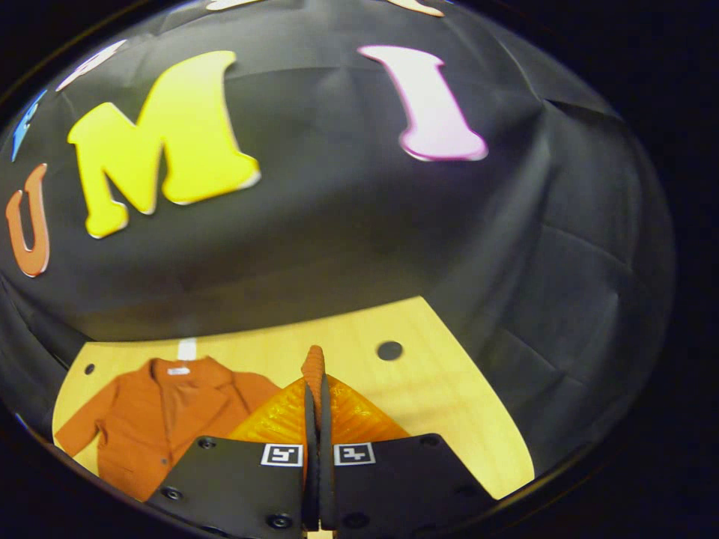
Question: farther from camera: the surface at (486, 376) or the surface at (268, 358)? Return JSON.
Answer: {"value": "surface at (486, 376)"}

Question: For my depth test, please say which of the surface at (452, 285) and the surface at (451, 388) is the farther object. Return JSON.
Answer: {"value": "surface at (452, 285)"}

Question: Relative to the camera, is the surface at (168, 304) nearer than the surface at (146, 149)? Return JSON.
Answer: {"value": false}

Question: distance from camera to the surface at (415, 280)? In millimetres, please. Return JSON.
Answer: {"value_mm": 541}

Question: Judging from the image, how far is the surface at (168, 304) from the surface at (146, 149)? In millimetres, please. Return JSON.
Answer: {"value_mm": 351}

